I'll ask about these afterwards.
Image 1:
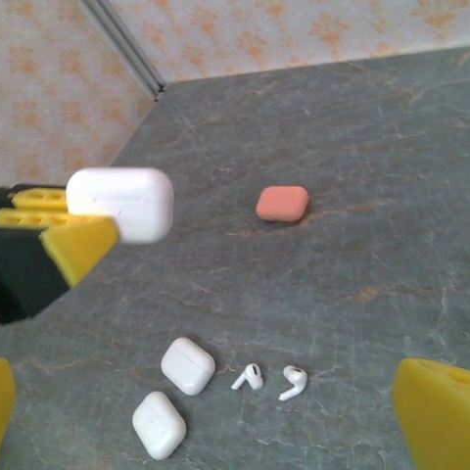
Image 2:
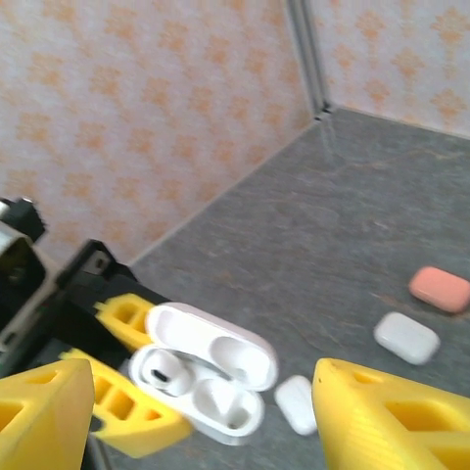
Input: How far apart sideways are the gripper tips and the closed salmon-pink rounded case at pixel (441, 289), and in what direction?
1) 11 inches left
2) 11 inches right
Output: 2
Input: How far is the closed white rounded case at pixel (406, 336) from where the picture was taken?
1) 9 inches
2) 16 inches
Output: 2
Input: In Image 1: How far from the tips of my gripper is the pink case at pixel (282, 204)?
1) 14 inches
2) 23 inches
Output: 1
